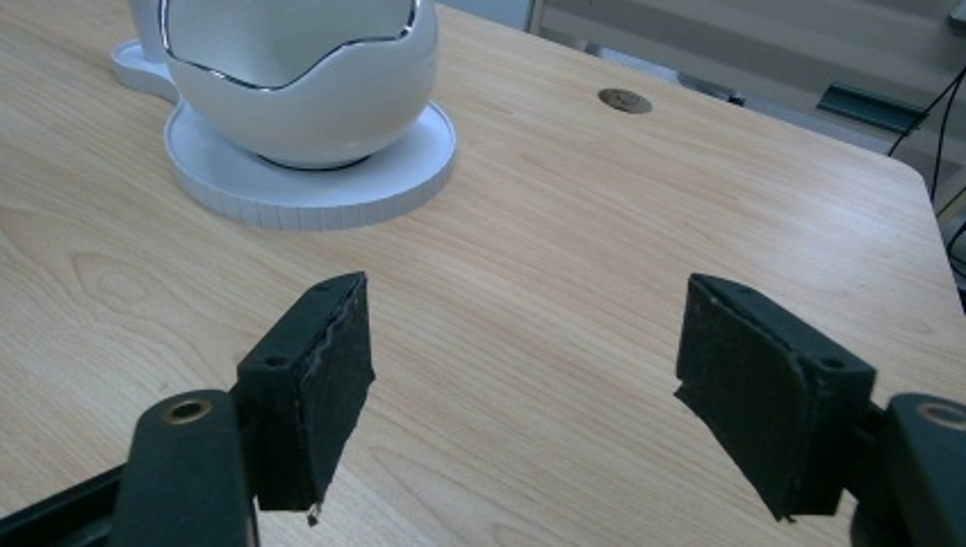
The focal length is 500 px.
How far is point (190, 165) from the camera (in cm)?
25.9
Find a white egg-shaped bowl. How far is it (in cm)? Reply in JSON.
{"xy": [272, 53], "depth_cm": 29.8}
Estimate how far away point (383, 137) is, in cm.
25.2
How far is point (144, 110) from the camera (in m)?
0.31
